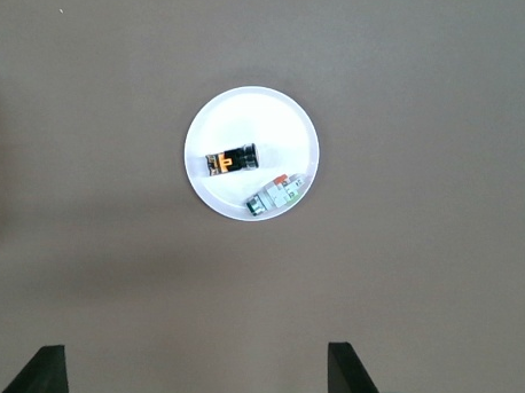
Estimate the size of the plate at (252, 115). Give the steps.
Physical size ≈ 18.4 cm
Opposite edges: (252, 86), (252, 220)
Size in pixels = 220 - 86 = 134 px
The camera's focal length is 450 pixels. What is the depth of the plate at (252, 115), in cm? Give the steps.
Distance from the camera = focal length × physical size / size in pixels = 450 × 18.4 / 134 = 61.8 cm
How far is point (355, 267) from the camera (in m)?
0.652
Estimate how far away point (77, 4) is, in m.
0.593
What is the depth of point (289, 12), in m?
0.595
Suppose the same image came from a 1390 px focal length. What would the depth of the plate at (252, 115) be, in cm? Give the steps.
Distance from the camera = focal length × physical size / size in pixels = 1390 × 18.4 / 134 = 190.9 cm
